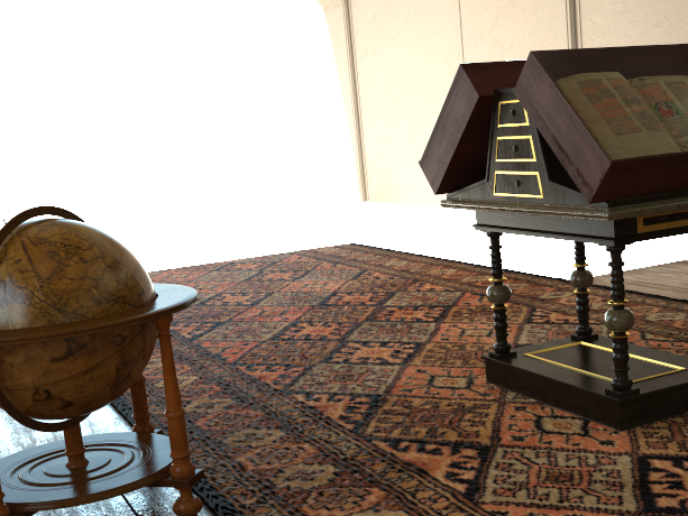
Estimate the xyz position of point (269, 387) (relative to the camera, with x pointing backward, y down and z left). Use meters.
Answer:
(-6.63, 0.86, 0.49)

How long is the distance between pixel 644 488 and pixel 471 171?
240 cm

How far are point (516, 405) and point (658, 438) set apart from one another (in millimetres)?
988

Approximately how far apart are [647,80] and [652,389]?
1.59m

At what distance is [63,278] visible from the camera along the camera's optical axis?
4.25 metres

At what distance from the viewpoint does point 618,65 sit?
5.02 meters

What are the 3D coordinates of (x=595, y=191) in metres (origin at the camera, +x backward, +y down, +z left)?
(-4.59, -0.31, -1.17)

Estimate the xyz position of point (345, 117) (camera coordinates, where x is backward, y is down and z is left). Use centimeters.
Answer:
(-2224, -310, -4)

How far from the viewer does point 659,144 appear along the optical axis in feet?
15.2

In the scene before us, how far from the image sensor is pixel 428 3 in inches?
722

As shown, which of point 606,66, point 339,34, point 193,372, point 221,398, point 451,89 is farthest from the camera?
point 339,34

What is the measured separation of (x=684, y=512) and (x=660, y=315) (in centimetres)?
388

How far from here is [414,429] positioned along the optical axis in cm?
540

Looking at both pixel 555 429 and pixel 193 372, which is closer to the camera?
pixel 555 429

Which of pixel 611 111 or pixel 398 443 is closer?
pixel 611 111

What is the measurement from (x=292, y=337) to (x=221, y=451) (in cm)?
284

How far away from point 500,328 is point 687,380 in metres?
1.28

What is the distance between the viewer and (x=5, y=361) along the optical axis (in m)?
4.21

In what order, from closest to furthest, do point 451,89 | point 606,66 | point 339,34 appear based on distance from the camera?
point 606,66, point 451,89, point 339,34

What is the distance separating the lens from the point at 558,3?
14.6m

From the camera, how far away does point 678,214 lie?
500 centimetres

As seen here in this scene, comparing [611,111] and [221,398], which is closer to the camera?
[611,111]

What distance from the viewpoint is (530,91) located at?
4.97 meters
